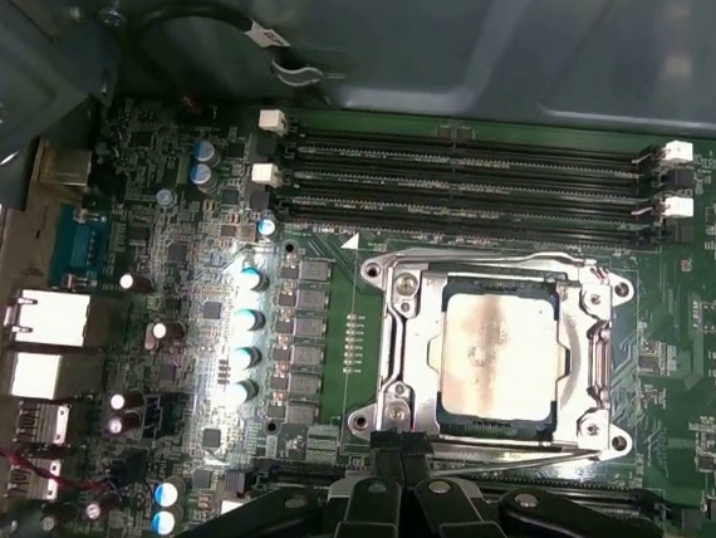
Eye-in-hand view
Quick one: depth of the cpu near (495, 352)? (Unit: cm) Reply in plain English.
Roughly 17.9 centimetres.

Taking depth into account, what's the distance between the cpu near (495, 352) and the spot at pixel (651, 523)? (Unit: cm) Reply in plain English.
approx 8.0 centimetres

I'd like the distance from the camera to the spot at pixel (444, 68). (Unit: cm) Reply in plain English.
17.1 centimetres or so.

Order the spot at pixel (627, 210) and the spot at pixel (690, 28) by distance to the camera: which is closest? Reply in plain English.
The spot at pixel (690, 28).

